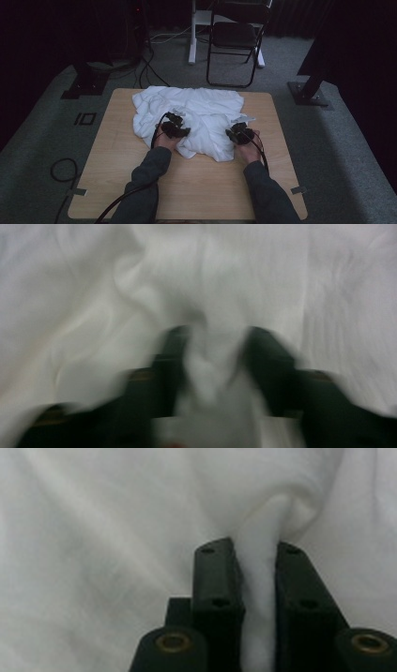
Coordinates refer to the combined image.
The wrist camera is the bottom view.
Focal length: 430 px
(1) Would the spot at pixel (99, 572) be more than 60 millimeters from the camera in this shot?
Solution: Yes
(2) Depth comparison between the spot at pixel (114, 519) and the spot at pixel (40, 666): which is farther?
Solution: The spot at pixel (114, 519)
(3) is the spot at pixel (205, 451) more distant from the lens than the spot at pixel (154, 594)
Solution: Yes
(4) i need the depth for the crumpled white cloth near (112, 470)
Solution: 159 millimeters
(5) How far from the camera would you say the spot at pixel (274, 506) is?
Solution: 127 millimeters
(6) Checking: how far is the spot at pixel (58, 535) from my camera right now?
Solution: 143 millimeters
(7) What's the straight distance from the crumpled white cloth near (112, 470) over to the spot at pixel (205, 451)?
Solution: 35 millimeters
